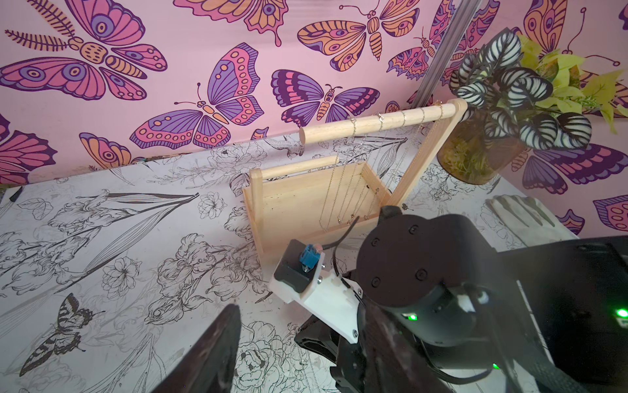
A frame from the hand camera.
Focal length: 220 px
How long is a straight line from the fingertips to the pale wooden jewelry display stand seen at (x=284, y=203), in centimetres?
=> 38.2
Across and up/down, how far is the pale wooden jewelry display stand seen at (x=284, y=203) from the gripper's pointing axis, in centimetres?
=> 4.1 to the left; 14.6 down
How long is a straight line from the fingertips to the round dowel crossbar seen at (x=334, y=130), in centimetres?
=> 19.2
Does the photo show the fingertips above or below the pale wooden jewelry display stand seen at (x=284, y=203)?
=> below
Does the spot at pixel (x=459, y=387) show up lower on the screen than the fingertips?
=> yes
